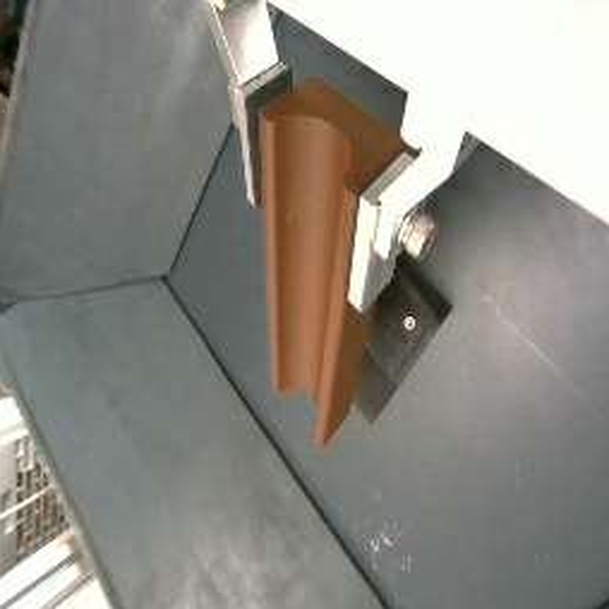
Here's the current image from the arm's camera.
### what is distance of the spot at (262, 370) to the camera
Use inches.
It's 17.9in away.

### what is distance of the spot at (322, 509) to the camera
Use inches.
It's 17.0in away.

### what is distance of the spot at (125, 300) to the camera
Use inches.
It's 19.7in away.

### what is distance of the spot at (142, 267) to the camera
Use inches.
It's 19.6in away.

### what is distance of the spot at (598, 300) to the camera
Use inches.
It's 11.6in away.

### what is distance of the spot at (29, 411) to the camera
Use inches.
It's 17.4in away.

